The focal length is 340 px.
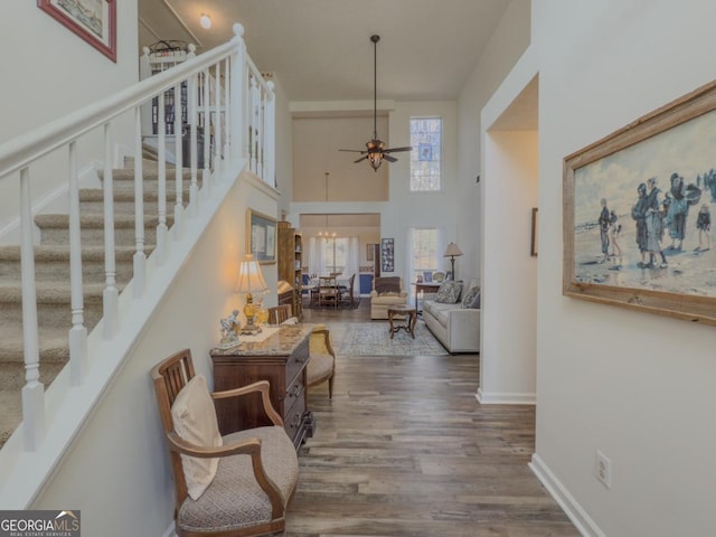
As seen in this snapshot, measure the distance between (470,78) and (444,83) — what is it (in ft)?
1.85

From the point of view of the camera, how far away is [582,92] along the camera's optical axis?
1.70 m

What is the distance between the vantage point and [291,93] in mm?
7598

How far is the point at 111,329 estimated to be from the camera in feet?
4.08

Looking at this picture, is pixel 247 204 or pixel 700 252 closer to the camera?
pixel 700 252

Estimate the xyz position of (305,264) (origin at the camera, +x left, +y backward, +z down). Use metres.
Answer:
(2.03, -13.17, -0.15)

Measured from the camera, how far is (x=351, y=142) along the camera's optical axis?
902 centimetres

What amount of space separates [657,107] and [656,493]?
1435 mm

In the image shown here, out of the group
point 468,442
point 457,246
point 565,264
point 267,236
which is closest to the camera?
point 565,264

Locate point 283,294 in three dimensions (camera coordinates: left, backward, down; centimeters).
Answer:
(133, -600, 47)

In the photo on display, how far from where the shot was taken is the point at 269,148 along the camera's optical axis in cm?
314

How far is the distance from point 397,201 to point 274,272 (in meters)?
5.62

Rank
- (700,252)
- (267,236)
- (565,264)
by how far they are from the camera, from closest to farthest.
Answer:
1. (700,252)
2. (565,264)
3. (267,236)

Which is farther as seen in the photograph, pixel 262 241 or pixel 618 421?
pixel 262 241

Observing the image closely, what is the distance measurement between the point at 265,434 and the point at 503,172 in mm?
2852

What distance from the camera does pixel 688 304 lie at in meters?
1.10

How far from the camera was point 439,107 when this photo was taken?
8.05 m

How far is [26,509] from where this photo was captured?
2.93 ft

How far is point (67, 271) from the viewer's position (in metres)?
1.78

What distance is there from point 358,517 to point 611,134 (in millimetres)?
2205

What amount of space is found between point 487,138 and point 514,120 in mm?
313

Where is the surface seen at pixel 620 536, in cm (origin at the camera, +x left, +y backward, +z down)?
(-112, -143, 114)

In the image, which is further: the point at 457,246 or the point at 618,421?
the point at 457,246
